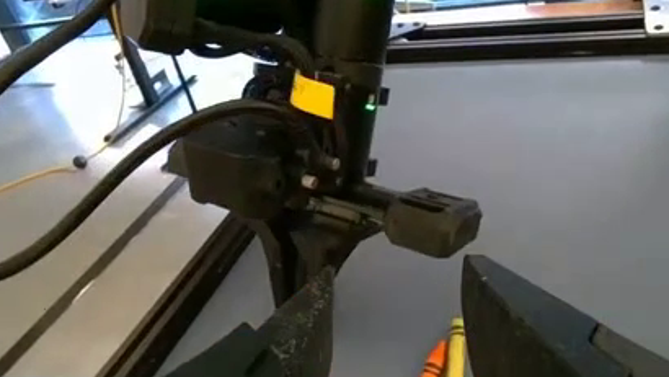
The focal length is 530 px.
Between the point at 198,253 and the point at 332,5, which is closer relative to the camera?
the point at 332,5

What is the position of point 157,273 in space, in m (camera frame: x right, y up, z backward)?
(-0.584, -0.279, -1.740)

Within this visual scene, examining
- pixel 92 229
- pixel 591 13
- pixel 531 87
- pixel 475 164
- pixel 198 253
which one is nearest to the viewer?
pixel 198 253

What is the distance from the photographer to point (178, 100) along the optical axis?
9.779 feet

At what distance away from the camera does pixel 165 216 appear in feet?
6.603

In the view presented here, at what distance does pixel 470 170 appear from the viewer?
0.414 meters

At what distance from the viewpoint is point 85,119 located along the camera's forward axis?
2.974 meters

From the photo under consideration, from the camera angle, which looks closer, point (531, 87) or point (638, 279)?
point (638, 279)

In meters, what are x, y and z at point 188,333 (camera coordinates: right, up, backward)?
(-0.091, -0.091, -0.330)

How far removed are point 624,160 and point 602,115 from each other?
6.8cm

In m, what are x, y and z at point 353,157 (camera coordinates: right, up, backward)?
(0.009, 0.015, -0.260)

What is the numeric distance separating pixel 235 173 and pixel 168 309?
13.1cm

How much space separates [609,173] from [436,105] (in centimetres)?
18.1

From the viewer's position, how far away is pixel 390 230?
25.4 cm

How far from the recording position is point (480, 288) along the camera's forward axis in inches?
3.51

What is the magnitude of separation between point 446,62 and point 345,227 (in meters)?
0.374

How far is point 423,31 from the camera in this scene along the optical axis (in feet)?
2.090

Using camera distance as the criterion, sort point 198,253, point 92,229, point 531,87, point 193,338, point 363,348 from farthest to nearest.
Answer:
point 92,229, point 531,87, point 198,253, point 193,338, point 363,348

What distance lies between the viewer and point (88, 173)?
2.443 metres

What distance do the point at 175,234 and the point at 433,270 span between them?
67.02 inches

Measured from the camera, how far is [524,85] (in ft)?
1.658

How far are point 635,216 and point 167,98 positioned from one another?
9.531 feet

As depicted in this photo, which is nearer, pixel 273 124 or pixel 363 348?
pixel 273 124
